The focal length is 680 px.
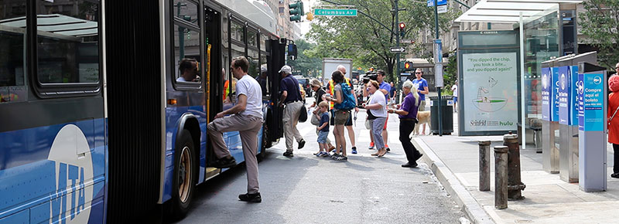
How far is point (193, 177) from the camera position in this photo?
757cm

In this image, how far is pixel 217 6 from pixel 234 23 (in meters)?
1.07

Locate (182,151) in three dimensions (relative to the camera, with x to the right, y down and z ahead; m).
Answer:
(-1.34, 0.41, 7.11)

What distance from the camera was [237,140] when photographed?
10102 mm

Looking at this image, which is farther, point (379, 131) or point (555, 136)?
point (379, 131)

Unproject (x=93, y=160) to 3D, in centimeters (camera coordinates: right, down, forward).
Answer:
(-158, 35, 493)

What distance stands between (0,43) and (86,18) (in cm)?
113

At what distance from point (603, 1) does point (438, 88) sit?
10.7m

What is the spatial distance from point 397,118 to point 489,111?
505 inches

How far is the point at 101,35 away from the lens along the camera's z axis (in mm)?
5145

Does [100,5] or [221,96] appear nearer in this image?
[100,5]

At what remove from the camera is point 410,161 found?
1209 cm

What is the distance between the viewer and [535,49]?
13.6 metres

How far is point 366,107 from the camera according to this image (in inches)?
520

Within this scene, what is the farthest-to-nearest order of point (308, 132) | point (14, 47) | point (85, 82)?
point (308, 132)
point (85, 82)
point (14, 47)

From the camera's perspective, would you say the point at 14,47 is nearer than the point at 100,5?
Yes

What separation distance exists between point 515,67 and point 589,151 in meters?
7.36

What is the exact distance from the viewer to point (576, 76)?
27.9 feet

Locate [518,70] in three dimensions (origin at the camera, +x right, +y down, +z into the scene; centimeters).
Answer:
(470, -93, 1525)

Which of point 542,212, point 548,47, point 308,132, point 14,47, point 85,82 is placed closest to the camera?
point 14,47

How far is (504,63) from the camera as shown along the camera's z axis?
602 inches

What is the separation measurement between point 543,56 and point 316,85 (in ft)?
14.8

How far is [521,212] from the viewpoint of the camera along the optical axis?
7.15 meters
